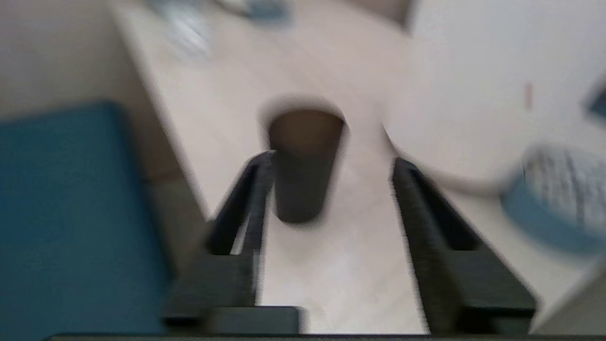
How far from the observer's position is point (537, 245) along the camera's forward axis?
330 mm

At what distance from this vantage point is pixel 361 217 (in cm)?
34.9

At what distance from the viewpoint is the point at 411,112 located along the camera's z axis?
391 millimetres

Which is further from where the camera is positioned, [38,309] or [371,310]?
[38,309]

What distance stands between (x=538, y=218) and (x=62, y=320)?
2.422 feet

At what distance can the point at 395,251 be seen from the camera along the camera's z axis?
0.319 metres

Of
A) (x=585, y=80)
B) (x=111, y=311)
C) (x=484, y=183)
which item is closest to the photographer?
(x=585, y=80)

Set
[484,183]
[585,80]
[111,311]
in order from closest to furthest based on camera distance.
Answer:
[585,80]
[484,183]
[111,311]

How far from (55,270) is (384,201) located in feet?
2.177

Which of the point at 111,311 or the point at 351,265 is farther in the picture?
the point at 111,311

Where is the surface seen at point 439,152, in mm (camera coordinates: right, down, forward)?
(166, -28, 367)

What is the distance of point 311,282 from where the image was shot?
0.295 m

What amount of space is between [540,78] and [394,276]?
22.7 centimetres

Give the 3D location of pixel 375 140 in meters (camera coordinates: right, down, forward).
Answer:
(0.113, -0.053, 0.471)

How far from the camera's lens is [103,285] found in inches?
23.26

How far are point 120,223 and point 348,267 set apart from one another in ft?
2.027

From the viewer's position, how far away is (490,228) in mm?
351

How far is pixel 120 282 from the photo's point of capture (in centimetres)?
59.5

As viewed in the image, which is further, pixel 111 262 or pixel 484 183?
pixel 111 262

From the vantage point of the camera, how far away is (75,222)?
70.7cm

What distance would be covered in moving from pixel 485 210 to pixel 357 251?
0.179 m

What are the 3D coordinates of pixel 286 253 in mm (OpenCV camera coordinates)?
(-16, 80, 317)

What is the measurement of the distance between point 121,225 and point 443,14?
0.740 meters
